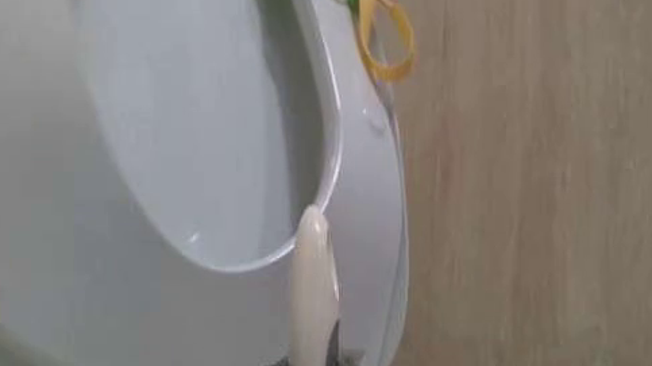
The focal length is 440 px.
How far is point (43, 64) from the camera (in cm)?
19.3
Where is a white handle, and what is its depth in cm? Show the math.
Position in the image: (313, 289)
Edges: (291, 317), (340, 318)
Size in pixels = √((340 − 291)² + (318 − 317)²) = 49 px
Real size ≈ 2.1 cm
Distance from the camera = focal length × real size ÷ size in pixels = 440 × 2.1 ÷ 49 = 18.9 cm
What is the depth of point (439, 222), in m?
0.680
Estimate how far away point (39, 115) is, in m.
0.193
